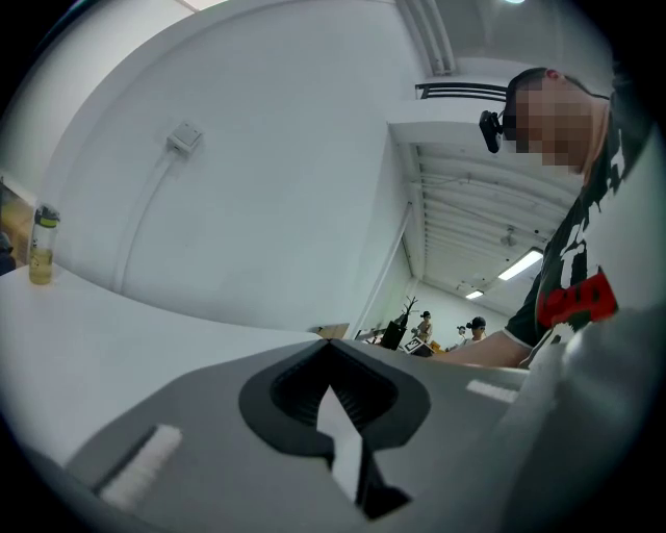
(1) Estimate depth: the point at (387,210). Answer in metres.
Solution: Depth: 1.51 meters.
(2) What's the length of the vector from the point at (419,196) to the point at (391,327) in metres?
Solution: Somewhere around 2.72 meters.
(3) Could you estimate how far the point at (463,287) is from the camera in metres?
Solution: About 4.02 meters.
(4) The point at (419,196) is how far from the camera in metres?
Solution: Roughly 1.85 meters from the viewpoint.
(5) What is the distance between the point at (265,297) and the point at (308,124), measured point to point in metres?
Solution: I'd say 0.85 meters.
(6) Which is nearer in depth, the point at (265,297) or the point at (391,327)?
Solution: Looks like the point at (265,297).
(7) Please estimate how far the point at (463,287) lies from the point at (387,210). Answer in metres.
Solution: It's about 4.50 meters.
